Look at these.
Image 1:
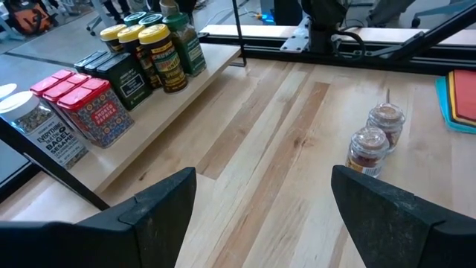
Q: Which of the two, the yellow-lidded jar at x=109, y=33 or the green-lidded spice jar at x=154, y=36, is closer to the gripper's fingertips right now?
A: green-lidded spice jar
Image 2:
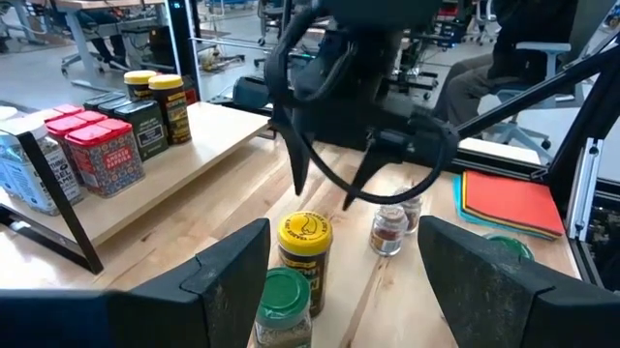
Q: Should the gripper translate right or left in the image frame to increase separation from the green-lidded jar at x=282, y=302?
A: right
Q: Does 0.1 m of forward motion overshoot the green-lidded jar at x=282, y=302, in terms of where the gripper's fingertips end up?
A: Yes
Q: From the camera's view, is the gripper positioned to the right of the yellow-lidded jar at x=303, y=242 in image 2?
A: Yes
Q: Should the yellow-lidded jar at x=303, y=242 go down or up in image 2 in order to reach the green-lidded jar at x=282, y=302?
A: down
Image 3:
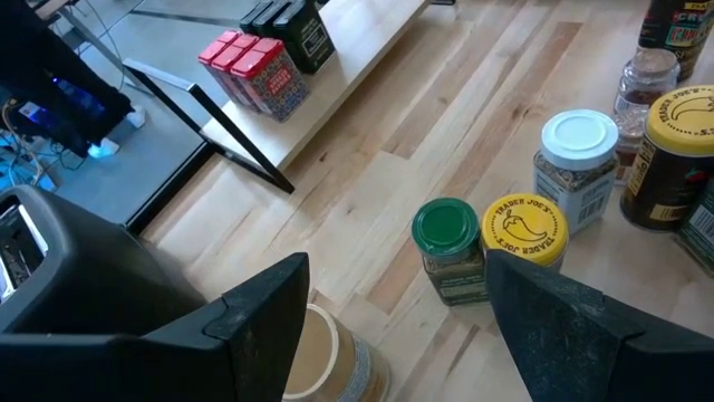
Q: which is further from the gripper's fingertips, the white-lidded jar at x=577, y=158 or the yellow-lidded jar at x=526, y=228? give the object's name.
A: white-lidded jar
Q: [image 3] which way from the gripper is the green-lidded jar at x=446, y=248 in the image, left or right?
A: right
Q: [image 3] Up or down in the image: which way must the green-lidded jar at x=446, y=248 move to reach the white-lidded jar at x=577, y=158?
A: up
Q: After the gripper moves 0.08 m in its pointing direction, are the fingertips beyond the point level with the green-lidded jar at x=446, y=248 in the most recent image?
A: No
